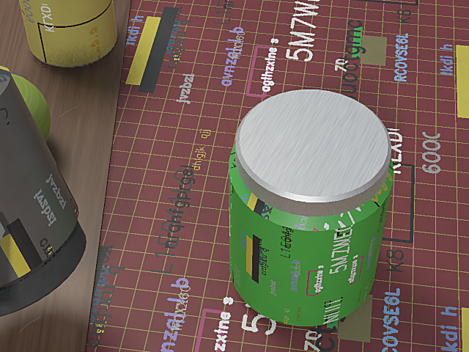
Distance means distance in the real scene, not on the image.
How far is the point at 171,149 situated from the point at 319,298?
17.2 centimetres

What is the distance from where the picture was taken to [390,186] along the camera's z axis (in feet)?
1.578

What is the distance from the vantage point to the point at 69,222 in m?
0.462

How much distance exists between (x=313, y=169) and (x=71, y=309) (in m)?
0.174

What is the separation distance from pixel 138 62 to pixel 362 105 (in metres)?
0.243

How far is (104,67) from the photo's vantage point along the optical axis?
0.678m

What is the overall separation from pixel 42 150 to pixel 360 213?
0.161 metres

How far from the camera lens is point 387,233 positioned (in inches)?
22.81

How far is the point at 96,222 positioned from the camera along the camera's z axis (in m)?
0.582

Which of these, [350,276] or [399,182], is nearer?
[350,276]

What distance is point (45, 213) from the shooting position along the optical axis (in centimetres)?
44.6

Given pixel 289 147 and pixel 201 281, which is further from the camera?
pixel 201 281

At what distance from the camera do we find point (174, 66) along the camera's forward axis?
26.90 inches

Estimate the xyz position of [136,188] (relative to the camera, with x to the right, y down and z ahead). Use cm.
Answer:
(-6.4, 0.8, 60.5)

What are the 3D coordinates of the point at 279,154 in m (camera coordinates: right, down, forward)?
(0.023, -0.011, 0.469)

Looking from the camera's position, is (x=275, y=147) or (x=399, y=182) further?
(x=399, y=182)

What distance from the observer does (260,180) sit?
45.8 cm
